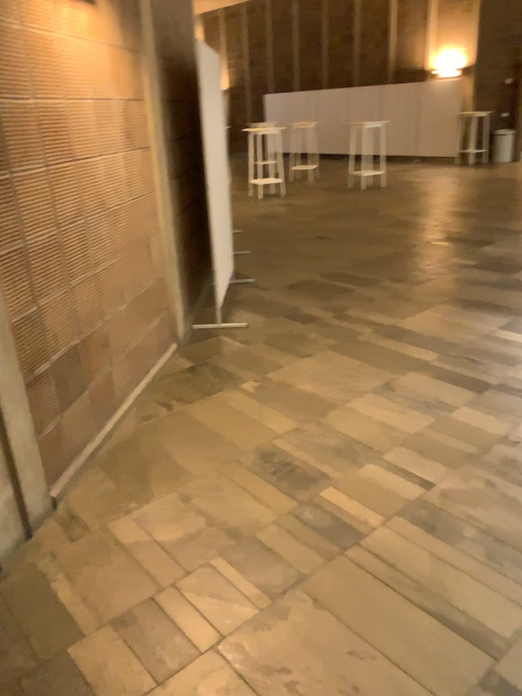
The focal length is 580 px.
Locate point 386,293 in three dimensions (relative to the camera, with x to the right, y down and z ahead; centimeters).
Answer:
(104, -44, 486)

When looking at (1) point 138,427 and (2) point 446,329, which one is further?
(2) point 446,329

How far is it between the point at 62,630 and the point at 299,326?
279 centimetres

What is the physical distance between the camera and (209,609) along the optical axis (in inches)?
73.9

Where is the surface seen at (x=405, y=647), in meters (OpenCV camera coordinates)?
(0.42, 0.89, 1.71)

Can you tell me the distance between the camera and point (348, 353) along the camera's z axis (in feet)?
12.3

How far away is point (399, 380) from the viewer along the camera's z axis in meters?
3.35

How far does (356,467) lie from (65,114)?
1981 mm

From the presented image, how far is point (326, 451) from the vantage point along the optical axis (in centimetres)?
270

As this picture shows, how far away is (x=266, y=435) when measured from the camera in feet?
9.43

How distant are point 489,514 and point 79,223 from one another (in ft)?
6.95

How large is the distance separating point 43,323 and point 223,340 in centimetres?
185

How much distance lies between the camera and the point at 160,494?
246cm

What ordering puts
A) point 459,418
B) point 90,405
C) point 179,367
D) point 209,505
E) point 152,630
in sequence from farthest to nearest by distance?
point 179,367, point 459,418, point 90,405, point 209,505, point 152,630

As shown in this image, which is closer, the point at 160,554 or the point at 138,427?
the point at 160,554

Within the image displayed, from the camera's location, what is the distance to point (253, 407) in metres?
3.14

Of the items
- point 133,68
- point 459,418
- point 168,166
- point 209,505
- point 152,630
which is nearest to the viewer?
point 152,630

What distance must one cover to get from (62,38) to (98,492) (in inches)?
76.0

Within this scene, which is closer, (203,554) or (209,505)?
(203,554)

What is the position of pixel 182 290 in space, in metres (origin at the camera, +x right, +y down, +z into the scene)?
(-0.58, -0.40, 4.15)

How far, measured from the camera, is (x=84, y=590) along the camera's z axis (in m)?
1.99

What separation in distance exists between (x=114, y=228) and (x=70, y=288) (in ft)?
1.86

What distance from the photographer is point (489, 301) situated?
455cm
